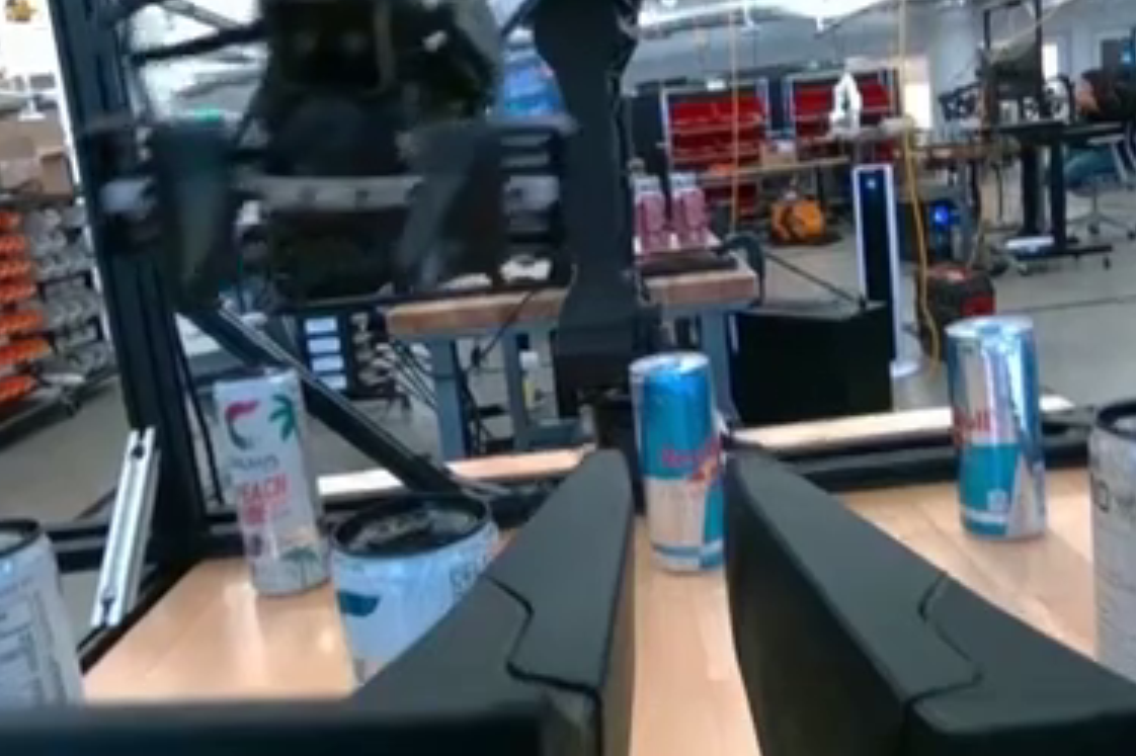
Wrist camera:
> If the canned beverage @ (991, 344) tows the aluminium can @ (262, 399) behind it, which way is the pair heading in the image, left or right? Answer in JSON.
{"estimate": "right"}
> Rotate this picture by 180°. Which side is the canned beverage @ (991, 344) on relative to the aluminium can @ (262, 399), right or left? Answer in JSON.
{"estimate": "left"}
